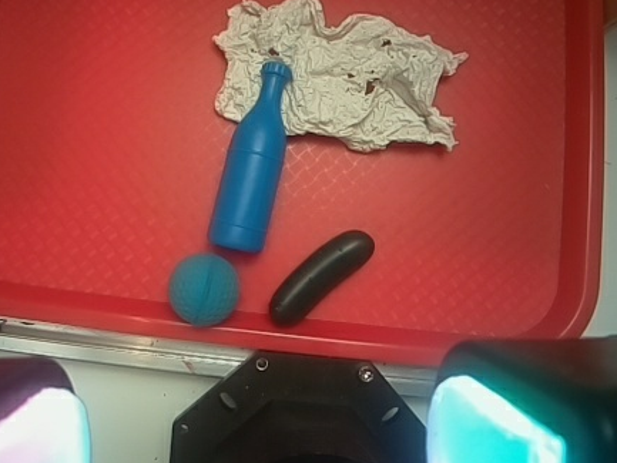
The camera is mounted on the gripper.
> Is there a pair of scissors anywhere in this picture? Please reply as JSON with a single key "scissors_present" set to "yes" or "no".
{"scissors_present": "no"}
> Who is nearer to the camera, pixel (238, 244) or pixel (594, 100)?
pixel (238, 244)
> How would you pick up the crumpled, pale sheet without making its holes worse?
Pinch a bunched-up fold away from the holes and lift it gently.
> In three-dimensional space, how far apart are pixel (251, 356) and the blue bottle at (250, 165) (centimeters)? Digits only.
10.9
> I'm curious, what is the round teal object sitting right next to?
It is next to the base of the blue bottle.
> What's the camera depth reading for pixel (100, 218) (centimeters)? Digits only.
27.4
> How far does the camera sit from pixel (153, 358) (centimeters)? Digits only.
27.2
